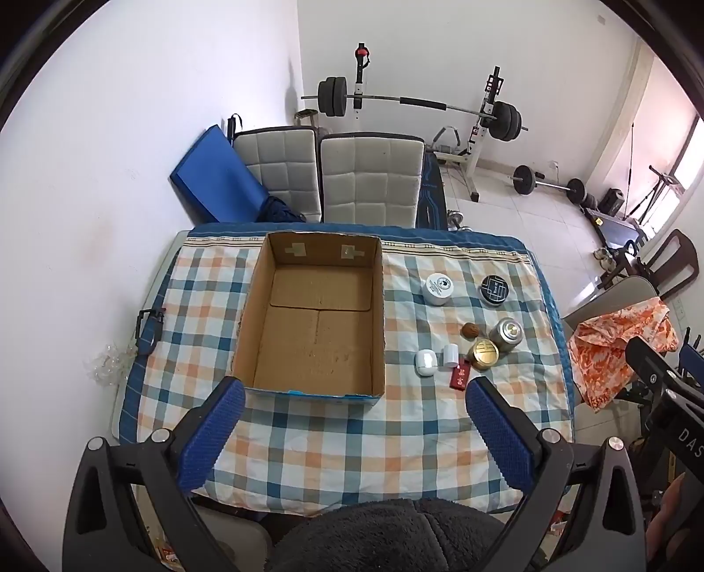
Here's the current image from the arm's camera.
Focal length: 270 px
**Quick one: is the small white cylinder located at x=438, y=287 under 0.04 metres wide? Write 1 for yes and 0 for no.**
0

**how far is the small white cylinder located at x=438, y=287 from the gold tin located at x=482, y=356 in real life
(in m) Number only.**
0.191

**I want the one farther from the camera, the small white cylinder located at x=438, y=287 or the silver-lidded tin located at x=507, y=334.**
small white cylinder

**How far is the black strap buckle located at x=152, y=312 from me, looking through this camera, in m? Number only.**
0.593

